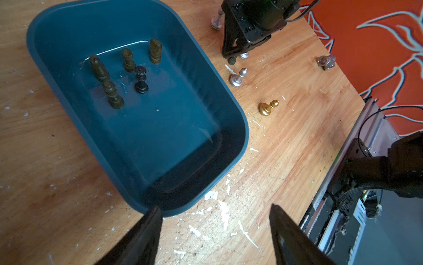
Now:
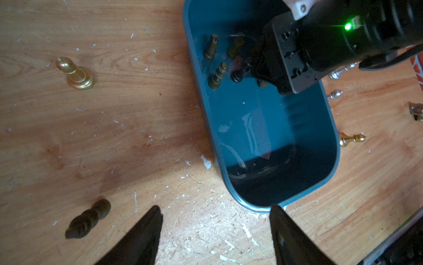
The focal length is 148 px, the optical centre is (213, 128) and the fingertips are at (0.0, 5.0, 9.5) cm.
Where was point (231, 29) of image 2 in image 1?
[119, 41]
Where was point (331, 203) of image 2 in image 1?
[271, 169]
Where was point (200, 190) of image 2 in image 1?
[131, 215]
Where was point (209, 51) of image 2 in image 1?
[97, 72]
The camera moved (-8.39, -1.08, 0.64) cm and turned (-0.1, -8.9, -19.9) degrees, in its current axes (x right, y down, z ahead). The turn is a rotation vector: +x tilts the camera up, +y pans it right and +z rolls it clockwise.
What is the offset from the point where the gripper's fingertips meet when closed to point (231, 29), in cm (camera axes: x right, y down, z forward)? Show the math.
Same point in image 1: (119, 41)
Lens distortion: small
With the camera's turn undone = (119, 41) rotated by (0.1, 8.9, 19.9) degrees = (180, 25)
Disparity in x = 180 − 231 = -51 px
Pixels from centre = 180 − 213 = -33 px
Depth = (focal length × move right − pixels from centre × move ahead) ÷ disparity = (148 × (-8.39) − (-33) × 0.64) ÷ (-51) = (-1241.72 − (-21.12)) ÷ (-51) = -1220.6 ÷ (-51) = 23.9 cm
Right of the camera ≈ 3.0 cm
Down from the camera ≈ -14.9 cm
Offset = (right, down, depth) − fingertips = (3.0, -14.9, 23.9) − (0.0, 5.0, 9.5) = (3.0, -19.9, 14.4) cm
Is that point where the fingertips would close? no
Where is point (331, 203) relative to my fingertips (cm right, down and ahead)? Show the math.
Same point in image 1: (271, 169)
Lens distortion: small
With the camera's turn undone = (271, 169) rotated by (0.1, 8.9, 19.9) degrees = (280, 194)
Disparity in x = 280 − 331 = -51 px
Pixels from centre = 280 − 213 = 67 px
Depth = (focal length × move right − pixels from centre × move ahead) ÷ disparity = (148 × (-8.39) − 67 × 0.64) ÷ (-51) = (-1241.72 − 42.88) ÷ (-51) = -1284.6 ÷ (-51) = 25.2 cm
Right of the camera ≈ 20.1 cm
Down from the camera ≈ 12.0 cm
Offset = (right, down, depth) − fingertips = (20.1, 12.0, 25.2) − (0.0, 5.0, 9.5) = (20.1, 7.0, 15.7) cm
Is that point where the fingertips would close? no
